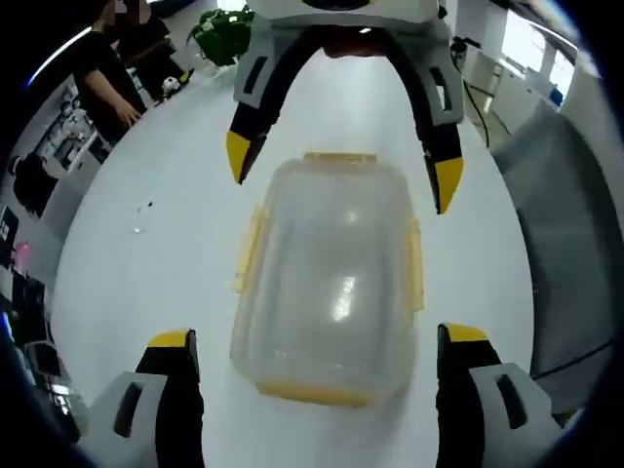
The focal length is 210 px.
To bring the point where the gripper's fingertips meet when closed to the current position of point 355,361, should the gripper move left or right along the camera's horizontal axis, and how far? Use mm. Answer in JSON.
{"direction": "right", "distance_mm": 36}

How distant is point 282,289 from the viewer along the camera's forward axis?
19.1 cm

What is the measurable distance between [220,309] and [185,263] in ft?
0.257

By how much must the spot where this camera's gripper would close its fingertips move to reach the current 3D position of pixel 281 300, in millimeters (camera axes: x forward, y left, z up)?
(62, 31, -12)

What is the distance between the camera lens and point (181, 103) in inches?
18.87

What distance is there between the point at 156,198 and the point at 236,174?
0.817 feet

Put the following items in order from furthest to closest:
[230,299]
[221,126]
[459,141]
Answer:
[221,126] > [230,299] > [459,141]

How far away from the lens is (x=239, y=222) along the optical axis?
0.760 feet

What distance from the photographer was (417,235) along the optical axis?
20.5 cm

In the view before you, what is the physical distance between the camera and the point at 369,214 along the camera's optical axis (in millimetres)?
219

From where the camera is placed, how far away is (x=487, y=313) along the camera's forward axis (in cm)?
15.6

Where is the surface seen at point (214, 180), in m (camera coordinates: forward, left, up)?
(0.270, 0.151, 0.079)

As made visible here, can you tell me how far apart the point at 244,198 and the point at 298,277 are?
0.413ft

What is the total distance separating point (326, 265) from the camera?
7.80 inches

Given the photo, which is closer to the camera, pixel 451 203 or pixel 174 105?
pixel 451 203

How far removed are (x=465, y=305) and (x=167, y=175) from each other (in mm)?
486

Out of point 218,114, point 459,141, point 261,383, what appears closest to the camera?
point 459,141

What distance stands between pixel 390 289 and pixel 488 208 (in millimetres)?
193

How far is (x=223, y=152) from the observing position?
29.8 cm

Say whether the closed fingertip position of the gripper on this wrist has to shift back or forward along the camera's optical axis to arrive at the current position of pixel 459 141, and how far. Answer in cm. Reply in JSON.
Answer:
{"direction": "back", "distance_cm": 3.0}

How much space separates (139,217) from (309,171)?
30.4cm

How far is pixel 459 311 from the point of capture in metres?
0.163

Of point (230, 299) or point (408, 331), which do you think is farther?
point (230, 299)

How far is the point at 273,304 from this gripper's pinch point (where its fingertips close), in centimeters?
7.4

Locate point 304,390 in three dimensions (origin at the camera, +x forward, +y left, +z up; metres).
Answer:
(0.146, 0.011, -0.140)

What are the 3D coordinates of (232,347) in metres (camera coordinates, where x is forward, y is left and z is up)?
(0.170, 0.083, -0.111)

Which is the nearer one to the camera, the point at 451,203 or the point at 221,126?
the point at 451,203
